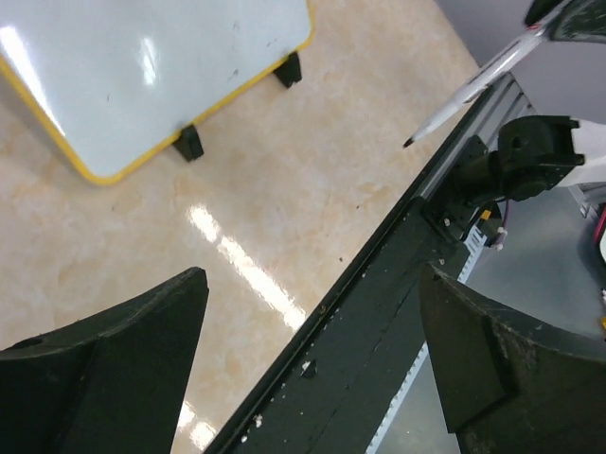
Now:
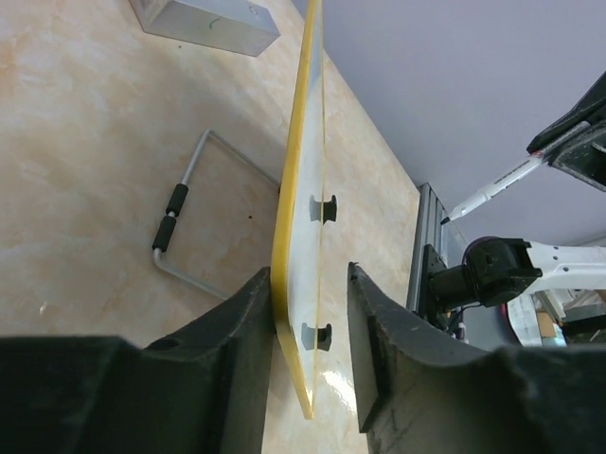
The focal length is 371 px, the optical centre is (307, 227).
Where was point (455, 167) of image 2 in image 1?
[545, 47]
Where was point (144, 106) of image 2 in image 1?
out of view
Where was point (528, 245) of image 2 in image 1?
[576, 125]
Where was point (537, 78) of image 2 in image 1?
out of view
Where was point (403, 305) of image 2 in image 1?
[404, 186]
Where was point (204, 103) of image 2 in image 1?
out of view
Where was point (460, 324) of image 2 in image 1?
[500, 229]
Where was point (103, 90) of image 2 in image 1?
out of view
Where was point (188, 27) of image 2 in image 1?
out of view
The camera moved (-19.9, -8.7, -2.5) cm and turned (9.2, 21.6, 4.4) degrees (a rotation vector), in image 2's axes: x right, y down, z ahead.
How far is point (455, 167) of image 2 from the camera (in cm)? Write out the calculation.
Same point in image 1: (545, 47)
Lens distortion: small
Corrected for the turn = (545, 47) rotated by (-9.2, -21.6, -4.4) degrees = (363, 125)
Shift in x = 363 - 455 = -92 px
Pixels from centre = 363 - 307 = 56 px
Depth = (focal length × move right - pixels from centre × move ahead) / shift = (371 × (-19.9) - 56 × (-2.5)) / (-92) = (-7382.9 - (-140)) / (-92) = -7242.9 / (-92) = 78.7 cm
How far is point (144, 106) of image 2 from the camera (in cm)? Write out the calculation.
Same point in image 1: out of view, so can't triangulate
Depth by eye ≈ 30.2 cm
